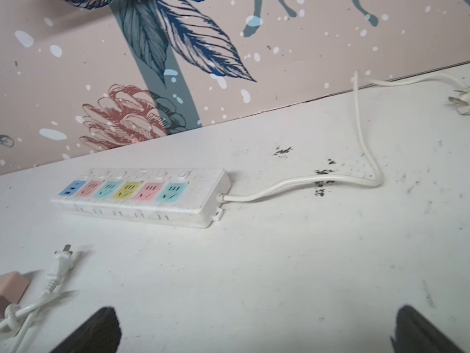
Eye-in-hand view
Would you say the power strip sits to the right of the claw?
no
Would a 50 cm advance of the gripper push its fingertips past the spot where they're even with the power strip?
yes
